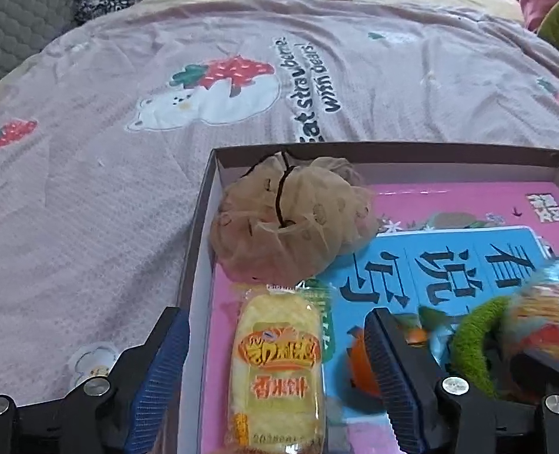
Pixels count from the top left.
How far off is the rice cracker packet at <277, 382> from whoever took this picture (cm)? Return JSON.

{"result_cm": 14.1}

How far off is the shallow box at <192, 288> from whoever took this picture (cm)? Return JSON.

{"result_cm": 18.2}

How far off is the beige scrunchie at <292, 226> from whoever took this picture (cm)? Return JSON.

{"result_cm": 18.7}

How far off is the surface at <342, 396> from whoever took this picture (cm)? Return JSON.

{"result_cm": 15.8}

